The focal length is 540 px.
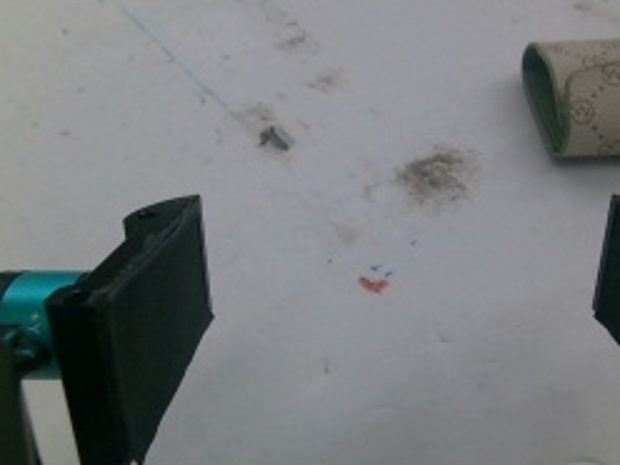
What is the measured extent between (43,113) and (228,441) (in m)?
0.176

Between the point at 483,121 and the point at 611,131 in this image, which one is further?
the point at 483,121

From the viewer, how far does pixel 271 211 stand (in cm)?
19.5

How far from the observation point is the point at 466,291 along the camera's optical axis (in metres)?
0.165

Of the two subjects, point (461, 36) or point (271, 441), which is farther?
point (461, 36)

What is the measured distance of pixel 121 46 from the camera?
0.278 m

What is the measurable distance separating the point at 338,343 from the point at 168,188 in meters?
0.092

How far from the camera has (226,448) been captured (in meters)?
0.142

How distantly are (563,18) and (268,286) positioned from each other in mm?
206

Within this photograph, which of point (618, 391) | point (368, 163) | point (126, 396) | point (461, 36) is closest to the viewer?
point (126, 396)

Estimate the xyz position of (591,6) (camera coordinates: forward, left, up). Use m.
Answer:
(0.266, -0.145, 0.117)

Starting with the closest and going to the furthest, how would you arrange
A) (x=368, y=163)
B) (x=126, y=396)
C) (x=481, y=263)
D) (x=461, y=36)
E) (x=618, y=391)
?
(x=126, y=396) → (x=618, y=391) → (x=481, y=263) → (x=368, y=163) → (x=461, y=36)

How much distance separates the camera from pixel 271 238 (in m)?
0.187

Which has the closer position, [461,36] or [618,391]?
[618,391]

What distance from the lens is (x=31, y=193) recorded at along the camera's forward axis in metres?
0.213

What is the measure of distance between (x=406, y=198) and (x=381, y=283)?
3.8 cm

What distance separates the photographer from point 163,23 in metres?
0.290

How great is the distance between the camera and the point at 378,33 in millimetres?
265

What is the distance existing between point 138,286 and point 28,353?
0.017 m

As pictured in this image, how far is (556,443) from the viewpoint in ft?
0.437

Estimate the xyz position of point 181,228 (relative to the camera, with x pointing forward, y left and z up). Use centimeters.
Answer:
(9.2, 2.1, 0.1)

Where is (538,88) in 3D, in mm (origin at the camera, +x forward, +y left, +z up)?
(213, -93, 59)

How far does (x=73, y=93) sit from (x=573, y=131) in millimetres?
213
